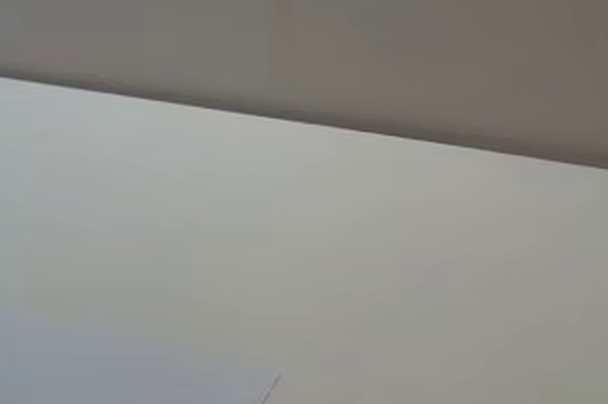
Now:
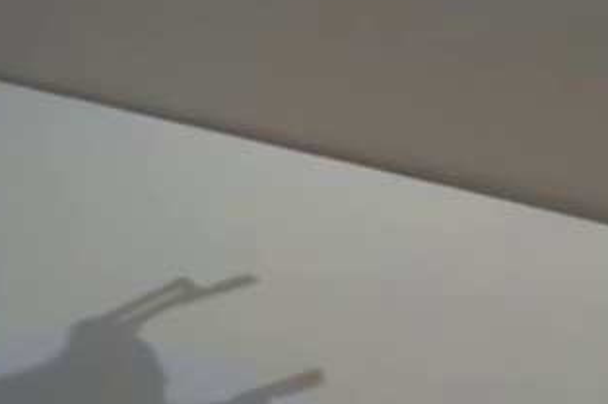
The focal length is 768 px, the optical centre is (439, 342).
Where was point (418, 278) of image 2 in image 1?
[85, 182]
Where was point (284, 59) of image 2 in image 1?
out of view
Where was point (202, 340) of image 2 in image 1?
out of view
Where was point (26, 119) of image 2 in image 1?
out of view
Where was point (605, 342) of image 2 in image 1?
[249, 219]
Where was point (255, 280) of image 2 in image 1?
out of view
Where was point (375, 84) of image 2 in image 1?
out of view
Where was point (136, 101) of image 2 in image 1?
out of view
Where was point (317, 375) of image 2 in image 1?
out of view
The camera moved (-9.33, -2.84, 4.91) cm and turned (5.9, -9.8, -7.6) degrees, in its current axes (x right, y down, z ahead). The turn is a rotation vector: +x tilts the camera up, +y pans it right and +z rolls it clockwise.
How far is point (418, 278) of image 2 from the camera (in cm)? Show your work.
Same point in image 1: (85, 182)
Lens distortion: small
With the camera's turn undone = (85, 182) rotated by (-5.9, 9.8, 7.6) degrees = (255, 236)
Parallax in x = 255 − 418 = -163 px
Pixels from centre = 255 − 439 = -184 px
Depth = (focal length × move right − pixels from centre × move ahead) ÷ parallax = (768 × (-9.33) − (-184) × 4.91) ÷ (-163) = (-7165.44 − (-903.44)) ÷ (-163) = -6262 ÷ (-163) = 38.4 cm
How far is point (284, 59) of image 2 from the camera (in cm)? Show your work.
Same point in image 1: out of view, so can't triangulate
Estimated depth ≈ 48.1 cm
